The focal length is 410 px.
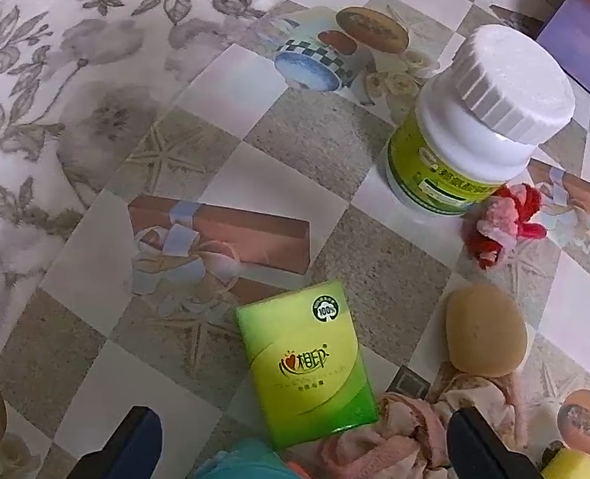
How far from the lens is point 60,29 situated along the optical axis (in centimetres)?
23.2

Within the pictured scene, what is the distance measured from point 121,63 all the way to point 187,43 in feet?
0.142

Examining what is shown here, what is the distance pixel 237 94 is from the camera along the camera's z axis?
223 mm

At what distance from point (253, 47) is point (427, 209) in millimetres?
146

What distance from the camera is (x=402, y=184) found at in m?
0.196

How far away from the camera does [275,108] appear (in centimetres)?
22.3

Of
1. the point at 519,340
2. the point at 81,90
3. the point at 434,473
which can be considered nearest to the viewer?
the point at 434,473

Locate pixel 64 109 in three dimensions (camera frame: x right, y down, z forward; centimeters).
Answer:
(-13.8, -8.4, 21.0)

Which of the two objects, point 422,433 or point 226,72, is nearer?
point 422,433

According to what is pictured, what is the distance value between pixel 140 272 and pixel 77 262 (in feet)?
0.115

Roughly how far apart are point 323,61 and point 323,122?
4.9cm

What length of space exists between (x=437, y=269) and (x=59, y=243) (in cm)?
19.7

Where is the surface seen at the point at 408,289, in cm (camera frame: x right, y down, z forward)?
(5.7, 2.4, 19.9)

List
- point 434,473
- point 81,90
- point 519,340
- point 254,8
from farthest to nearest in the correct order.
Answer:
1. point 254,8
2. point 81,90
3. point 519,340
4. point 434,473

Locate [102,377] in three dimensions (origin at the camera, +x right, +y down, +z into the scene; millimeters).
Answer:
(-91, 62, 168)

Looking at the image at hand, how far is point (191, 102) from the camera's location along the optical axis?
21.9 cm

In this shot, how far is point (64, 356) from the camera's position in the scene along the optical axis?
16.8cm

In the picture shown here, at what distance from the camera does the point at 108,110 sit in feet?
0.696

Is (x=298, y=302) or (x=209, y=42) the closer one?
(x=298, y=302)

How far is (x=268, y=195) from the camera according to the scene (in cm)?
20.5

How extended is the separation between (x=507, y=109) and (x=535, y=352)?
5.74 inches

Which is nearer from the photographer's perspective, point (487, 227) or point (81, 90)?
point (487, 227)

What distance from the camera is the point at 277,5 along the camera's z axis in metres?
0.253
